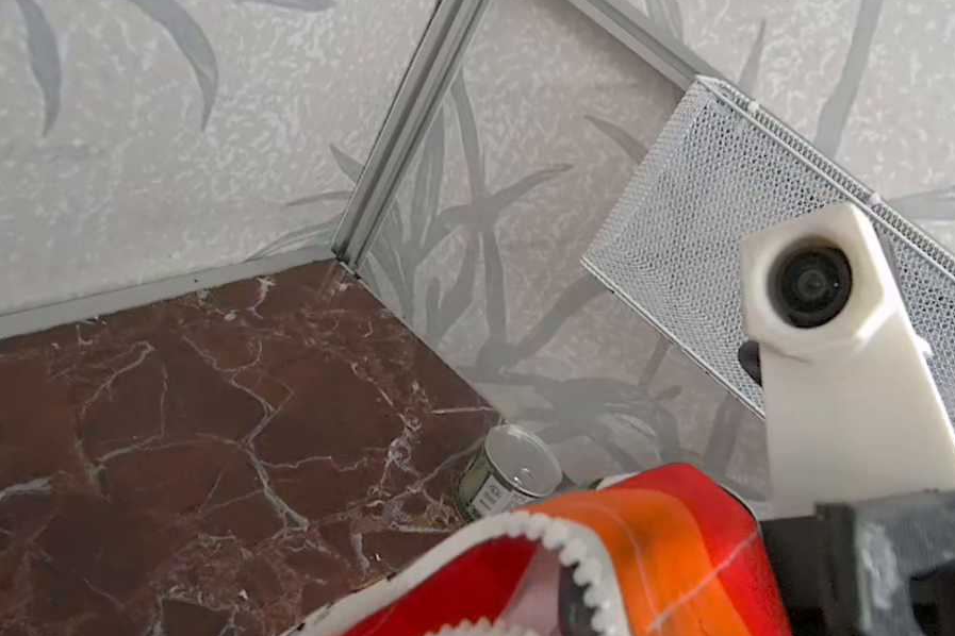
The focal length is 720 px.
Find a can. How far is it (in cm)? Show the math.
Location: (514, 472)
Edges: (461, 480), (551, 452)
Size in pixels = sqrt((551 - 461)^2 + (480 - 452)^2) = 94 px
Real size ≈ 8.2 cm
Depth = focal length * real size / size in pixels = 720 * 8.2 / 94 = 62.8 cm
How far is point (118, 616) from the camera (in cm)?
40.6
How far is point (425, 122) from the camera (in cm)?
78.6
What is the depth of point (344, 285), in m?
0.763
